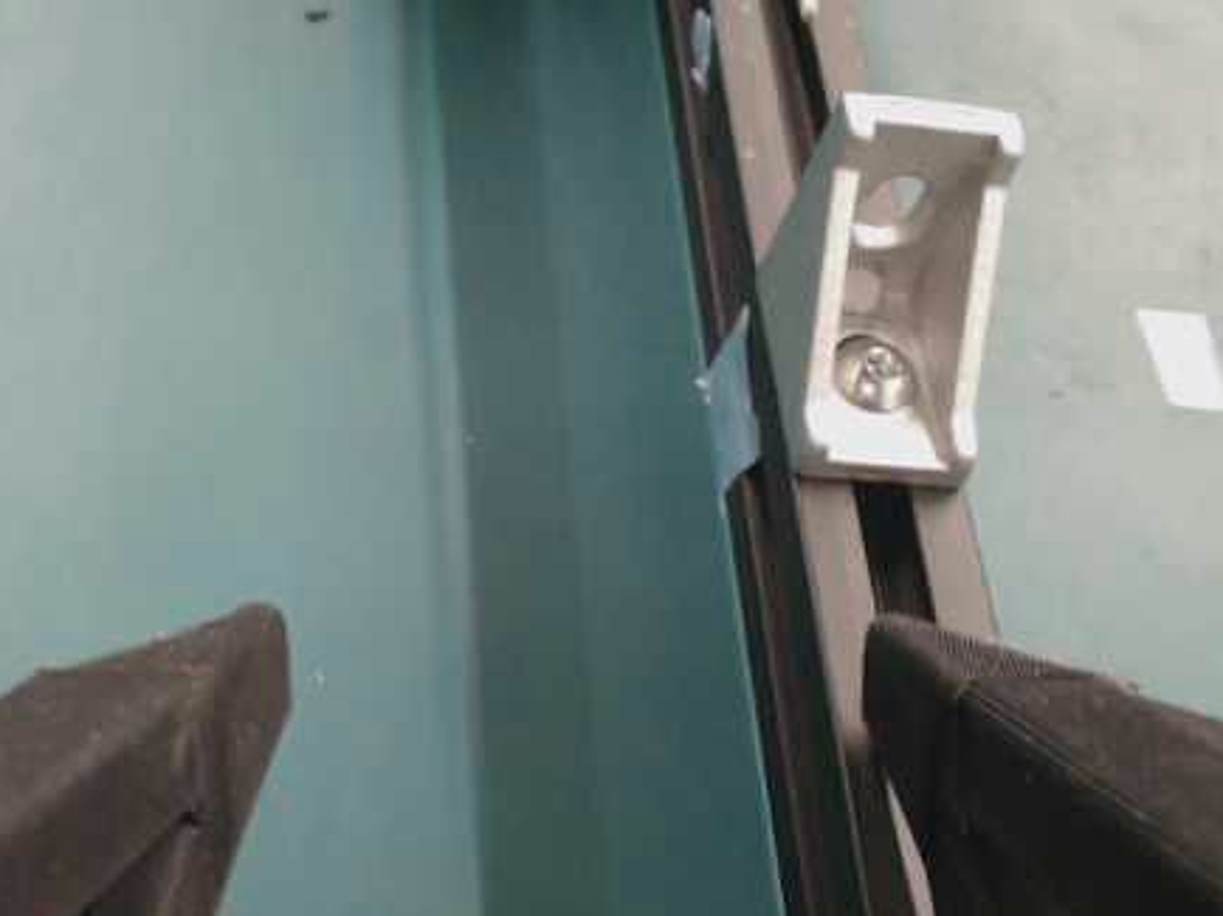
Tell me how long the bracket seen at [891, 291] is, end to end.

approximately 3.8 cm

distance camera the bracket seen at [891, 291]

approximately 19.3 cm

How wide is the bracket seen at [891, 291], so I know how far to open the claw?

approximately 2.5 cm

